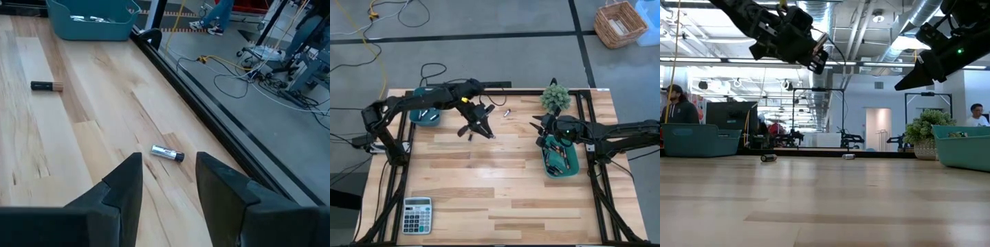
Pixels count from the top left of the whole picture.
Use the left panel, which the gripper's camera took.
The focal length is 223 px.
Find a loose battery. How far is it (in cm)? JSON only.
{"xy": [168, 153], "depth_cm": 32.7}
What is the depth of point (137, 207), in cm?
9.0
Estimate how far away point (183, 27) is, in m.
3.293
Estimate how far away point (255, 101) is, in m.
2.277
